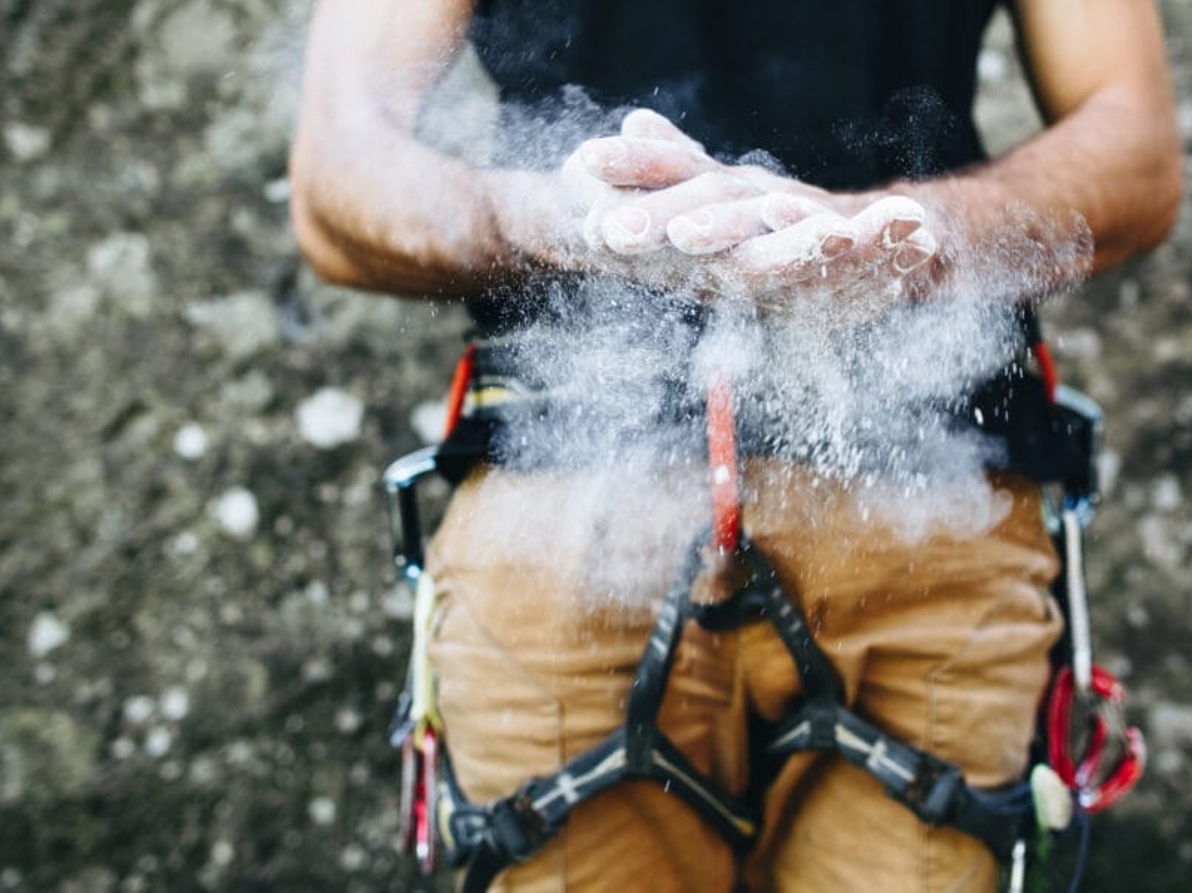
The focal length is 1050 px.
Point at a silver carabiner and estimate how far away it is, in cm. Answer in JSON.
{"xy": [407, 508], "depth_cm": 58.5}
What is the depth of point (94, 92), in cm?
85.2
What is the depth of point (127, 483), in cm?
86.6
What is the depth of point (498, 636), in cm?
54.5
